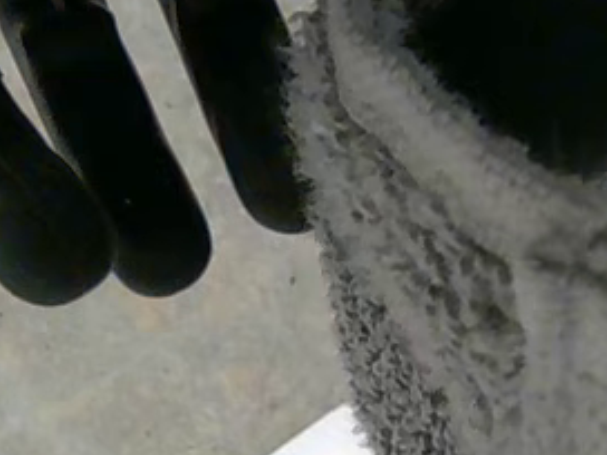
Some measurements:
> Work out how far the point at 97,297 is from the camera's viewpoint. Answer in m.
0.641 m.
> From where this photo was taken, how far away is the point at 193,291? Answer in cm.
65.2 cm.
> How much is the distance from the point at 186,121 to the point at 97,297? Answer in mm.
145 mm.
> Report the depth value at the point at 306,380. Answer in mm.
663 mm.
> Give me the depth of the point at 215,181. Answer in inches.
25.7 in.
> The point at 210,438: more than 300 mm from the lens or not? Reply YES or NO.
YES.
